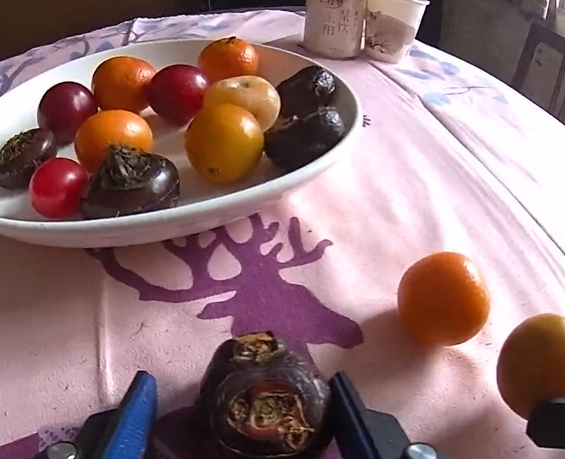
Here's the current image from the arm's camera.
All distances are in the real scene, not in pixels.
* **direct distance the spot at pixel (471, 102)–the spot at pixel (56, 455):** 40 cm
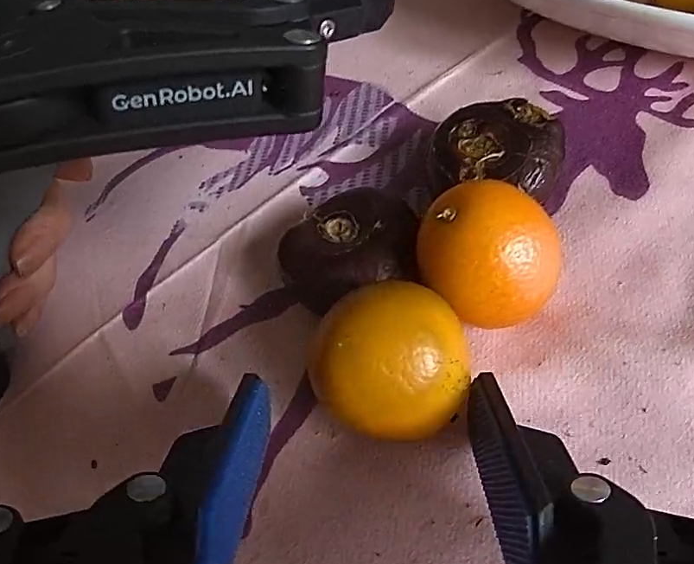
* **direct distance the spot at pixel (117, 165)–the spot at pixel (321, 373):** 18 cm
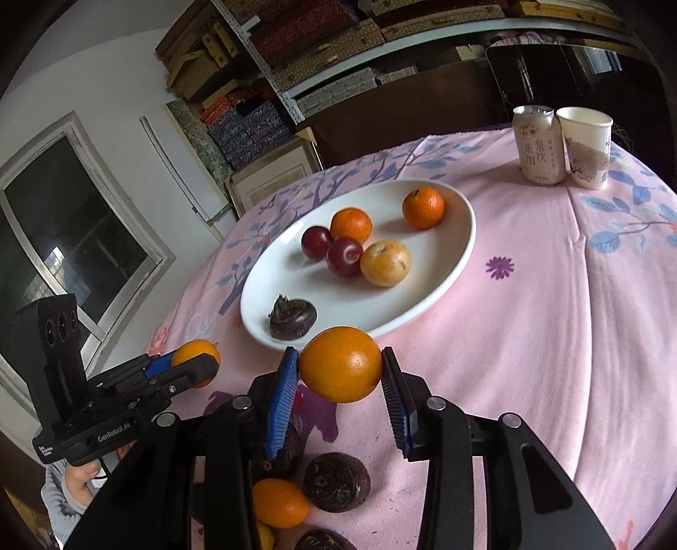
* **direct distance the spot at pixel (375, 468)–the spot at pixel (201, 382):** 13 cm
